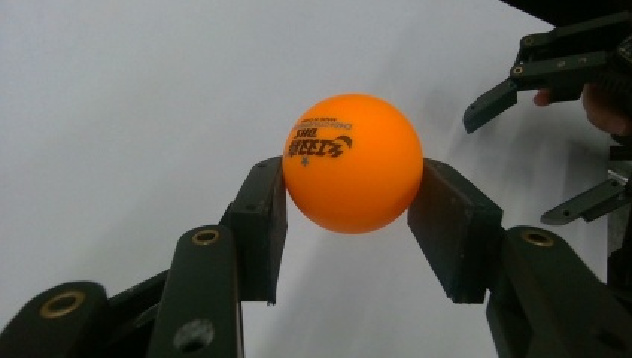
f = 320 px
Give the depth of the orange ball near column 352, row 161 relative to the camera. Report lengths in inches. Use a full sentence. From the lens, the orange ball near column 352, row 161 is about 2.9 inches away.
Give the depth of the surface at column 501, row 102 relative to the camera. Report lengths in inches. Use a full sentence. From the lens, the surface at column 501, row 102 is about 8.7 inches away.
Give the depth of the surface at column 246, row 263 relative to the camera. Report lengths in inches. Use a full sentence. From the lens, the surface at column 246, row 263 is about 2.9 inches away.
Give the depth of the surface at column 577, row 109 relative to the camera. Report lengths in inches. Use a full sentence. From the lens, the surface at column 577, row 109 is about 11.9 inches away.
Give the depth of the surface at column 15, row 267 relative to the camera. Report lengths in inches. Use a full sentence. From the lens, the surface at column 15, row 267 is about 6.5 inches away.
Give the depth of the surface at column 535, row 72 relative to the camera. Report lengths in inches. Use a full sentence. From the lens, the surface at column 535, row 72 is about 8.1 inches away.
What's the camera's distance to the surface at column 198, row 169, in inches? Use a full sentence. Relative to the camera, the surface at column 198, row 169 sits at a depth of 8.2 inches.
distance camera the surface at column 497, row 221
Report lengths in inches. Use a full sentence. In this image, the depth of the surface at column 497, row 221 is roughly 2.6 inches.
